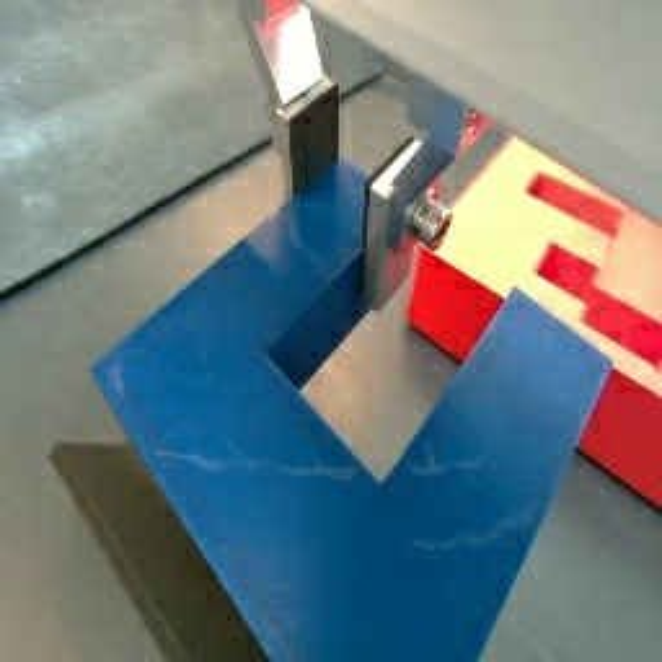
(1) Camera distance of point (373, 122)? Reply in plain English.
Solution: It's roughly 467 mm from the lens.
(2) Point (68, 365) vs point (513, 464), which is nearer the lens? Reply in plain English.
Solution: Point (513, 464) is closer.
(3) Point (627, 228) closer than point (541, 120)? (Y/N)
Solution: N
(4) I need to know if point (430, 301) is closer than 470 mm to the camera. (Y/N)
Solution: Y
(5) How much distance separates the camera from point (549, 616)? Reply in plain English.
Solution: Roughly 190 mm.
